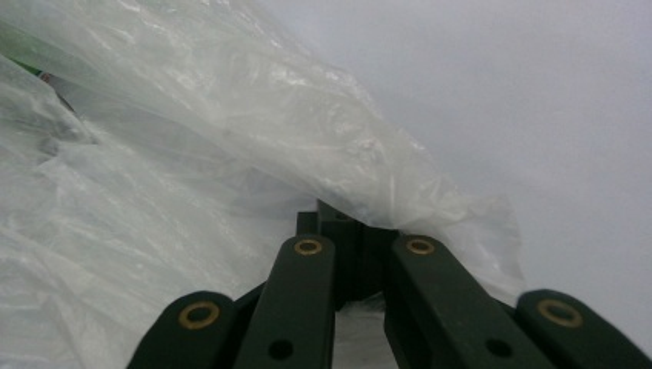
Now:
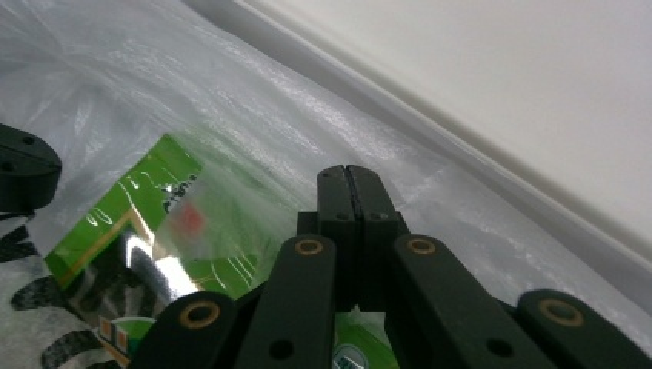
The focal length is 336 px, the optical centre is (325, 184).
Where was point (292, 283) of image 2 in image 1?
on the gripper
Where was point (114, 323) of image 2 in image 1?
out of view
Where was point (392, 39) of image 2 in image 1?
out of view
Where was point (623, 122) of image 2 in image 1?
out of view
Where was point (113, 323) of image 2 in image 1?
out of view
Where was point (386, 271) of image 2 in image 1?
on the gripper
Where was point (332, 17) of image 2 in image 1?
out of view
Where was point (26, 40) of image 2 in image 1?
out of view
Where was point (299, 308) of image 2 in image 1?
on the gripper
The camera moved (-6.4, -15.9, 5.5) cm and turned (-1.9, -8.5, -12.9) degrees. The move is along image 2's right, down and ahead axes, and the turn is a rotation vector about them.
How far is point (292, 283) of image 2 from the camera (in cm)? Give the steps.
In image 1: it moves with the camera, so can't triangulate
Estimated depth ≈ 5.9 cm
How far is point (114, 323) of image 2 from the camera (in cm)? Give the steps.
In image 1: out of view, so can't triangulate
Estimated depth ≈ 9.8 cm
